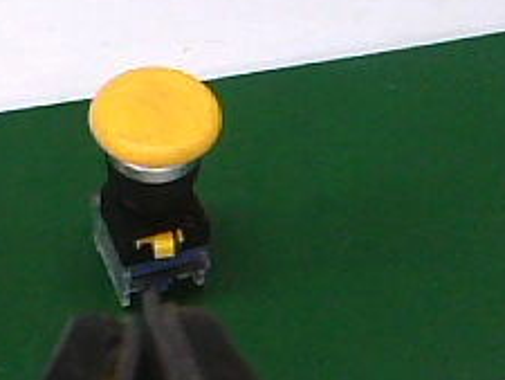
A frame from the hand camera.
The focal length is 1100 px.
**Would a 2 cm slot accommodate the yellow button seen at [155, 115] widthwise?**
nope

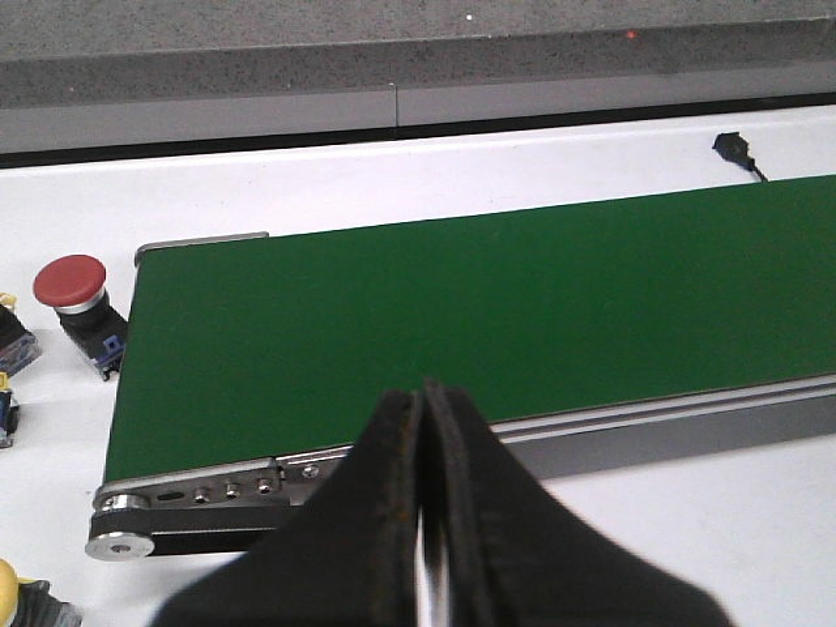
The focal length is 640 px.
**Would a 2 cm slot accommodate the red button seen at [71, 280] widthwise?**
nope

